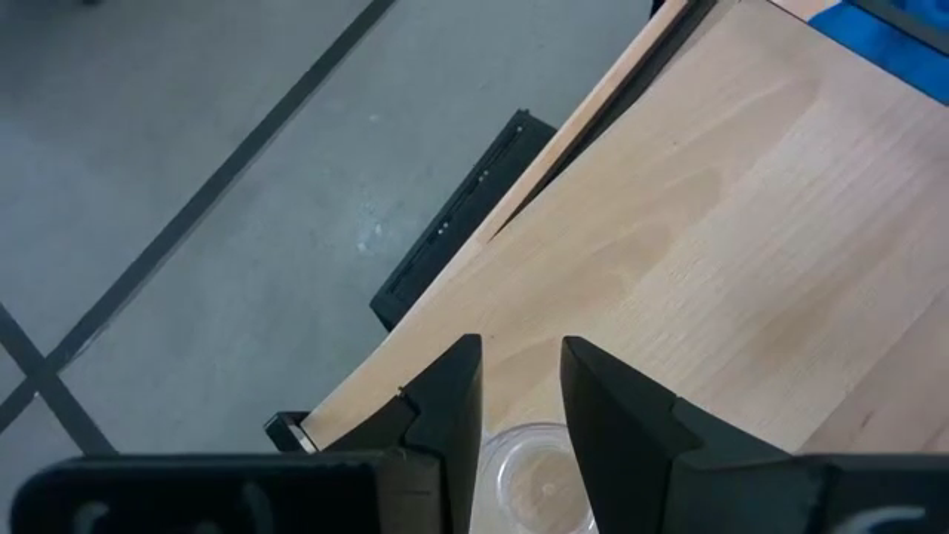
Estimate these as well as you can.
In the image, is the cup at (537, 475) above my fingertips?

no

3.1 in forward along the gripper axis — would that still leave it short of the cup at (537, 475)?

yes

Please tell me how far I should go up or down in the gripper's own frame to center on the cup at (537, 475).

down: 6.1 in

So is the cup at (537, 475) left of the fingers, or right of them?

right

